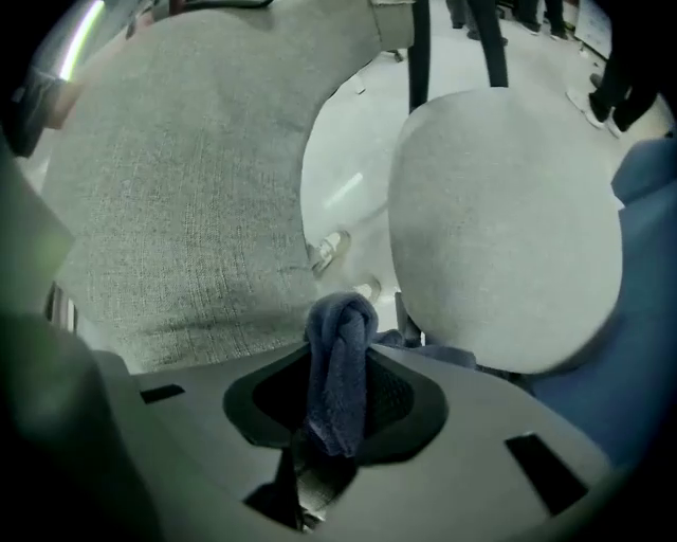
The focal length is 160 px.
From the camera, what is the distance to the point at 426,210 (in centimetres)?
16.8

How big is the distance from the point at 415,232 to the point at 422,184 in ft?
0.194

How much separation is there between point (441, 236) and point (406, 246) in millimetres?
47

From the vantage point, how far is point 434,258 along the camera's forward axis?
0.556ft

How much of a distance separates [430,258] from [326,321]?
0.494 feet

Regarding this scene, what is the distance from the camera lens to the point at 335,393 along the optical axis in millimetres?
71

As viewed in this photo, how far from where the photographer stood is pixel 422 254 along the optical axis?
0.181 m

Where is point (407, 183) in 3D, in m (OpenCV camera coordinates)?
(0.088, -0.106, 0.183)

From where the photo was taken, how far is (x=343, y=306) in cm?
8.4

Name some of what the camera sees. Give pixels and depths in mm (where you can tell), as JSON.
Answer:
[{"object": "seat", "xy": [508, 221]}, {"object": "bunched dark blue cloth", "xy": [341, 356], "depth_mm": 77}]

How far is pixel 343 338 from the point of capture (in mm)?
81

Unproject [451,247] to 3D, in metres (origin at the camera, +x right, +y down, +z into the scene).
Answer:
(0.121, -0.021, 0.152)

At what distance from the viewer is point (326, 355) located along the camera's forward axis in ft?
0.264

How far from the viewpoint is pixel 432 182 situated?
15.8 centimetres

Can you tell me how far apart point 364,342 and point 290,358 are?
0.040 m
